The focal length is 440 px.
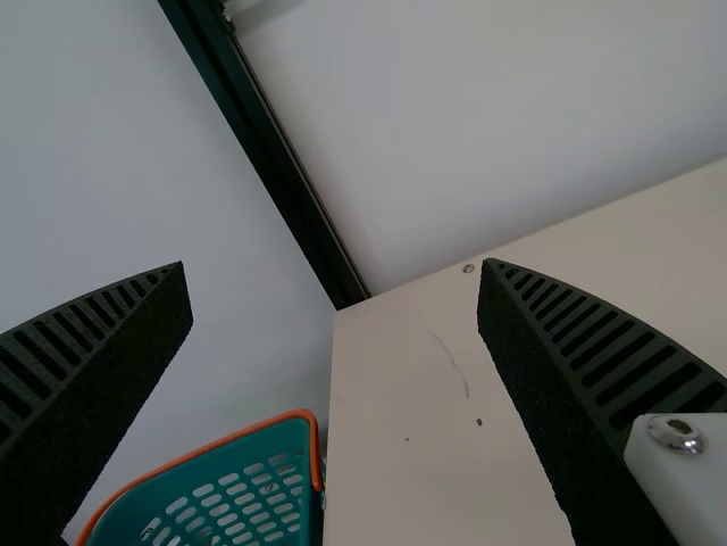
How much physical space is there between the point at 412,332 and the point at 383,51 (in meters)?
0.29

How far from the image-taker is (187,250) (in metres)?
0.56

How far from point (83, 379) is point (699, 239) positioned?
479 millimetres

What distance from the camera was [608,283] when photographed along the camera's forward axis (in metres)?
0.40

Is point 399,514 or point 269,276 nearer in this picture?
point 399,514

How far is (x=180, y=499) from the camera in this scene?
52.6 cm

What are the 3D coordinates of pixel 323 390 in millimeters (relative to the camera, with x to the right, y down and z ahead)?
(-62, 191, 680)

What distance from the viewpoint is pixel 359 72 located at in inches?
18.41

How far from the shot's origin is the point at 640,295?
1.228 ft

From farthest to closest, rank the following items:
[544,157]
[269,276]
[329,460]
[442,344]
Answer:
[269,276], [544,157], [442,344], [329,460]

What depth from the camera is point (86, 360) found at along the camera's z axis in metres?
0.09

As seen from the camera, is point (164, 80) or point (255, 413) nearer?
point (164, 80)

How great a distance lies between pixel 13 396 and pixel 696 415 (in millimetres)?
110

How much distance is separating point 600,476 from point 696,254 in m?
0.41

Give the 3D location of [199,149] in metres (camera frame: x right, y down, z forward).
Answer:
(-0.186, -0.132, 0.500)

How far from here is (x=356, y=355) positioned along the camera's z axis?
46.6cm

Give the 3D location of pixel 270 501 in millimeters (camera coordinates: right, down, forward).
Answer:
(-115, 291, 546)

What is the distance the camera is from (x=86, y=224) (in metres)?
0.54

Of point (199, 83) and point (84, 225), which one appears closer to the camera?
point (199, 83)

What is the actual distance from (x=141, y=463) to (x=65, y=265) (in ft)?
1.23

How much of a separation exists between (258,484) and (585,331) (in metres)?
0.54

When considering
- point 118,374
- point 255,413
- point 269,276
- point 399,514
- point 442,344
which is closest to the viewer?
point 118,374

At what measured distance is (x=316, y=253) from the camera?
20.59 inches
